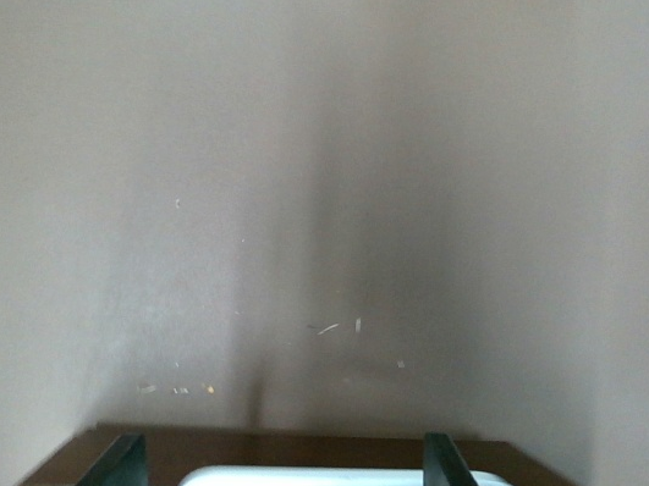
Q1. What's the distance to point x=258, y=159 from the camera position? No need to be exact.
A1. 0.37 m

Q2. What is the depth value of point x=10, y=127? No need to be exact.
A2. 0.34 m

Q3. distance camera point x=26, y=26
No need to be exact.
A3. 0.35 m

